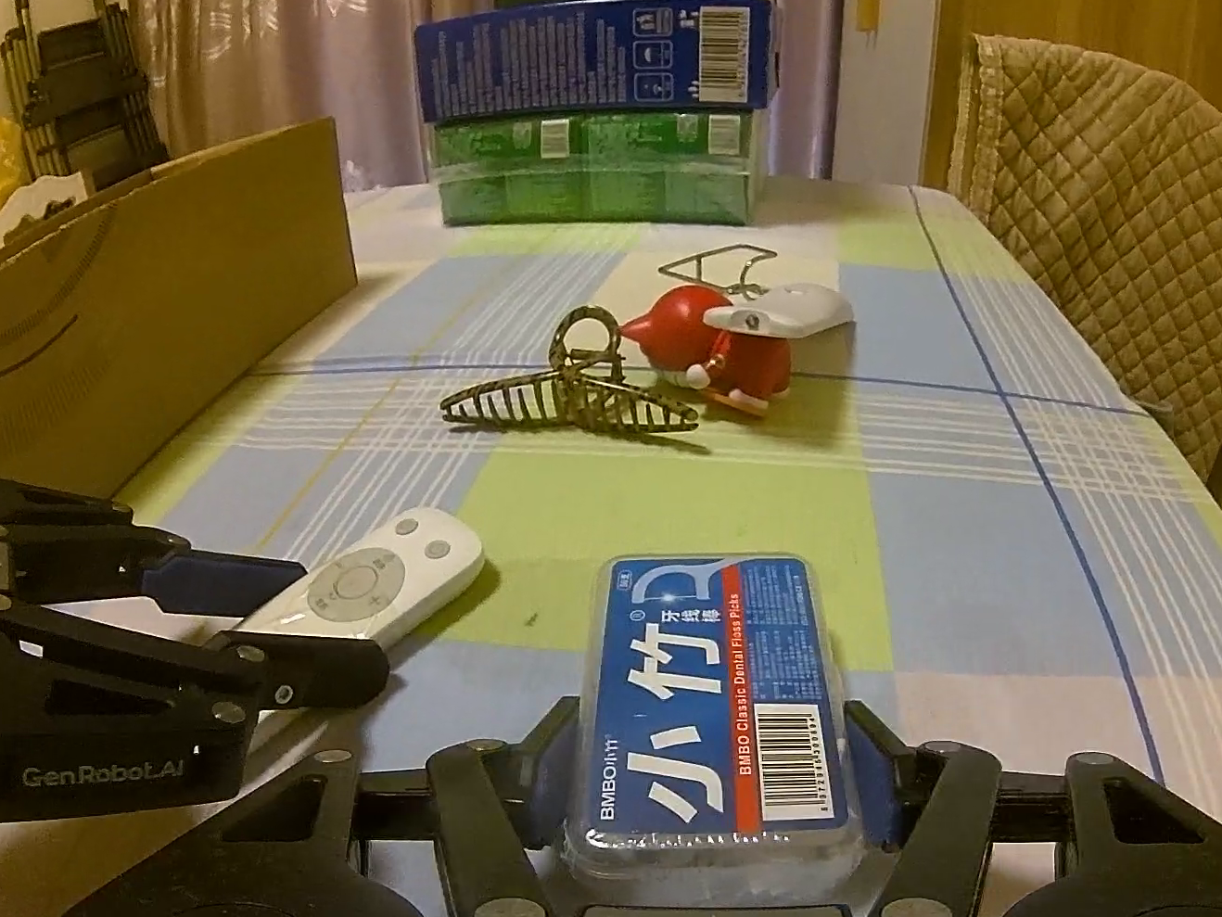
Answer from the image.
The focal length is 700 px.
Input: Who's closer to the camera, the white remote control at column 417, row 558 or the beige ribbed cushion?
Output: The white remote control, I think.
Input: Grasp planning: width of the blue label at column 711, row 734? Round it.
Output: About 4 cm.
Input: For this image, determine the depth of the brown cardboard box. Round it.
Output: It's roughly 26 cm from the lens.
Input: How far into the scene is the blue label at column 711, row 734, counting from the camera? Round it.
Output: Looks like 12 cm.
